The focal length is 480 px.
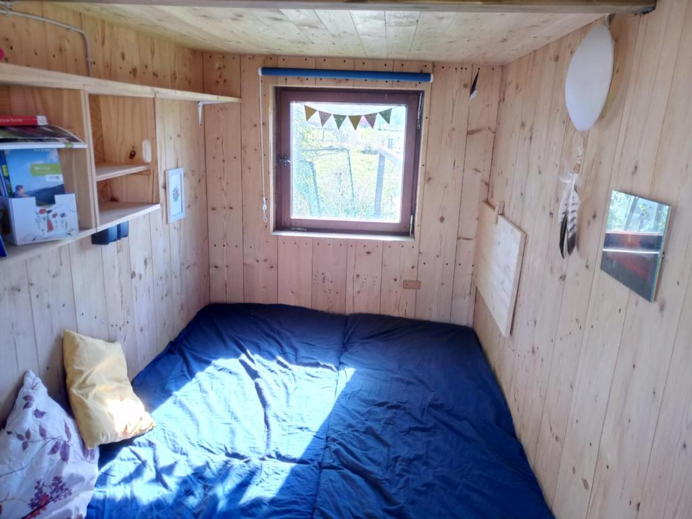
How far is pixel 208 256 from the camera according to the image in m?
3.33

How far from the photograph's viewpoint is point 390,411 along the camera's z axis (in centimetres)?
229

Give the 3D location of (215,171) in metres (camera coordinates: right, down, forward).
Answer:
(-0.87, -0.58, 3.19)

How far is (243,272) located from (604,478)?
2510mm

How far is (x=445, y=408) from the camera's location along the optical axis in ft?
7.59

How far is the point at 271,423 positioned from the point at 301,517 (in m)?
0.55

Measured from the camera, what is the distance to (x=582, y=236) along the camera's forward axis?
1594 mm

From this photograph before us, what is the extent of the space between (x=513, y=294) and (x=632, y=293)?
0.97 m

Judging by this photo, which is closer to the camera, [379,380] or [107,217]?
[107,217]

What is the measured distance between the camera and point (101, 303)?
210cm

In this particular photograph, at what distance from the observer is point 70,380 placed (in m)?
1.82

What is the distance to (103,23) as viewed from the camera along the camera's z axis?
6.54 ft

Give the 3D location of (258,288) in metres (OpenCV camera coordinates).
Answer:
(-0.61, 0.21, 3.37)

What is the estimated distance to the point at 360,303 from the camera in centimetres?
332

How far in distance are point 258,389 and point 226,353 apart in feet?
1.38

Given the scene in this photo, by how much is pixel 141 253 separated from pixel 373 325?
149 cm

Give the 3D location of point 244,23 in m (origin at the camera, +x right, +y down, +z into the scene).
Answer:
(-0.42, -0.98, 2.01)

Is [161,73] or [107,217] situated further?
[161,73]

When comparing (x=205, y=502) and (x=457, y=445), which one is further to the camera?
(x=457, y=445)

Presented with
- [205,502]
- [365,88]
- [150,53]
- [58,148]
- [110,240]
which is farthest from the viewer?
[365,88]

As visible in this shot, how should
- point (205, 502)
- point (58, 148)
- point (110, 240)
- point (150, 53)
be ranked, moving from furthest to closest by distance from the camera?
point (150, 53), point (110, 240), point (205, 502), point (58, 148)

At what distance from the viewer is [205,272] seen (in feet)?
10.9

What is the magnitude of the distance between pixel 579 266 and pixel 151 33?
2.15 m
